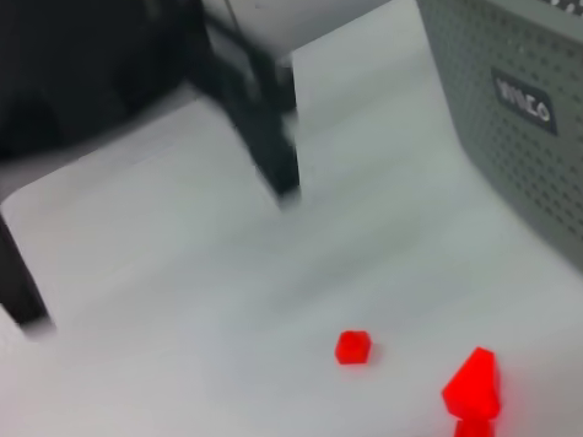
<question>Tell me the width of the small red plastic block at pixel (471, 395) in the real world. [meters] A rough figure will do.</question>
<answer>Approximately 0.02m.</answer>
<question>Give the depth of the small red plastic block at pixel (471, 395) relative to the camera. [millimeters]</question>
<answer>Approximately 344mm.</answer>
